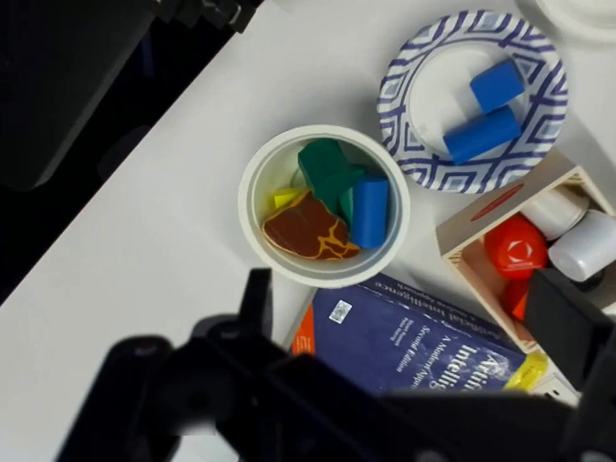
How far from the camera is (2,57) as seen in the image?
32.1 centimetres

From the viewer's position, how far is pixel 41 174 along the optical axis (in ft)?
1.15

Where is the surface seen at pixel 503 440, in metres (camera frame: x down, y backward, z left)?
(0.037, -0.084, -0.035)

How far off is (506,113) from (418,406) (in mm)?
372

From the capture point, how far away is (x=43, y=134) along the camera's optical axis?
33.6cm

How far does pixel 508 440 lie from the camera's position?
84 mm

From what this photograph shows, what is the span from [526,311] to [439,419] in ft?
0.29

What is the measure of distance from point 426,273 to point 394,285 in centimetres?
3.7

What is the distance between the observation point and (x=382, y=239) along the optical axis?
1.456 feet

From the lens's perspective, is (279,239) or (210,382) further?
(279,239)

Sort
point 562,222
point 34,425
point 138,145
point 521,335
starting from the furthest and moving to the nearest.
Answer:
point 34,425 > point 138,145 > point 521,335 > point 562,222

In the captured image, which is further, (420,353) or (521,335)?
(420,353)

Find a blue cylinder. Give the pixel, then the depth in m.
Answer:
[371,212], 0.436 m

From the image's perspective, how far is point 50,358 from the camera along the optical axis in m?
0.63

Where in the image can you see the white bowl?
(247, 221)

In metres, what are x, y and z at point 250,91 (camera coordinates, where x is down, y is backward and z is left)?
(-0.134, -0.452, 0.055)

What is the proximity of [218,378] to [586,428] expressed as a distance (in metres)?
0.07

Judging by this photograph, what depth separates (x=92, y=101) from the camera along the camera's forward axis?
1.050ft

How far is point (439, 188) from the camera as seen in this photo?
43.1 centimetres
